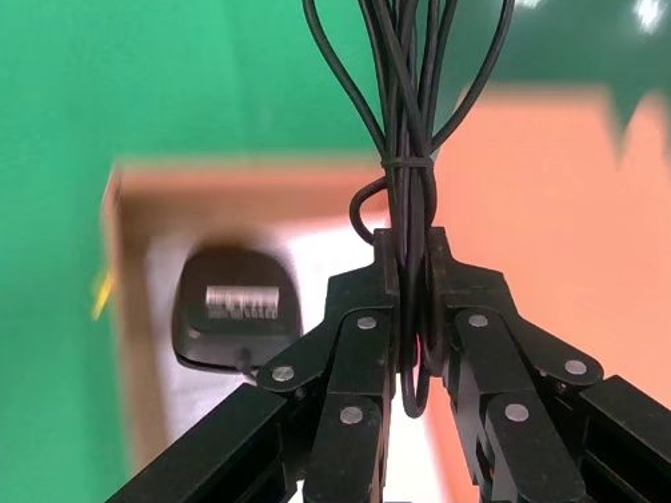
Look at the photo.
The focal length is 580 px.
| pixel (x=44, y=283) camera distance | 29 centimeters |
| range to pixel (x=200, y=502) | 8 centimeters |
| farther from viewpoint pixel (x=586, y=454) vs pixel (x=48, y=130) | pixel (x=48, y=130) |
| depth reading for pixel (x=96, y=276) | 31 centimeters |
